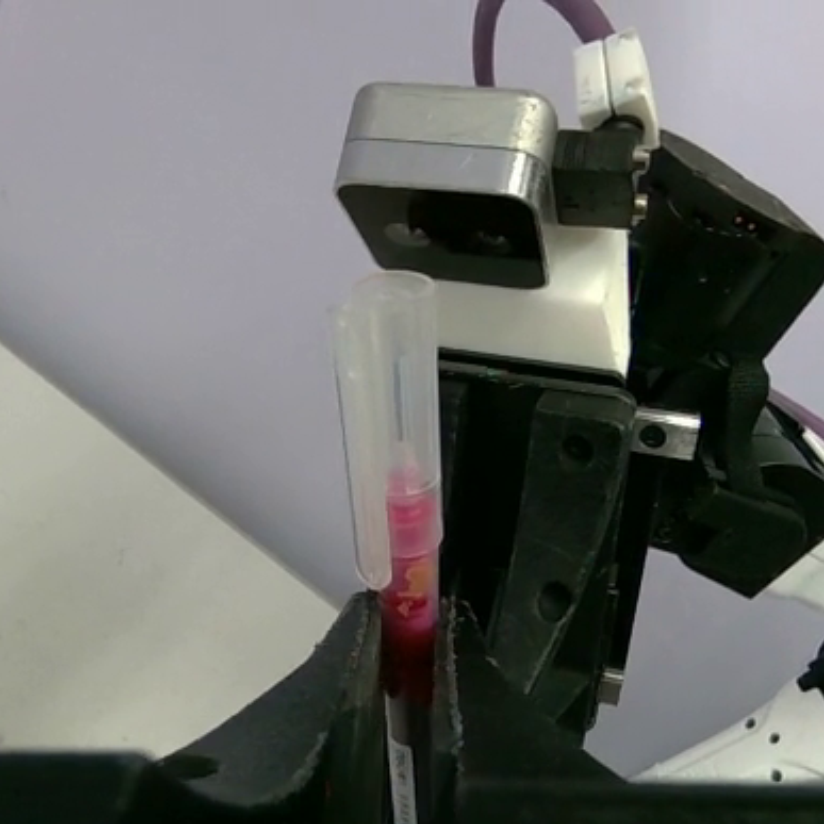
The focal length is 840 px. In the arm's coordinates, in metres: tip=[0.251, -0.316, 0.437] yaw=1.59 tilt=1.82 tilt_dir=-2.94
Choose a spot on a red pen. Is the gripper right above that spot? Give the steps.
Red pen: at (409, 607)
Where the gripper would land: below the picture
Gap right in the picture ≈ -0.007 m
Gap up in the picture ≈ -0.013 m (measured in the arm's xy plane; from this camera angle, the point appears above the landing spot)
Picture right, in the arm's axes = (cos(yaw), sin(yaw)) = (cos(1.59), sin(1.59)) = (-0.019, 1.000)
Picture up, in the arm's axes = (-sin(yaw), cos(yaw)) = (-1.000, -0.019)
Move = gap right × picture right + gap up × picture up = -0.007 × (-0.019, 1.000) + (-0.013) × (-1.000, -0.019) = (0.013, -0.007) m
Target = tip + move = (0.251, -0.316) + (0.013, -0.007) = (0.264, -0.323) m
Length of the move = √(0.013² + (-0.007)²) = 0.015 m
Lined up (within 0.02 m)? 0.015 < 0.02, so yes
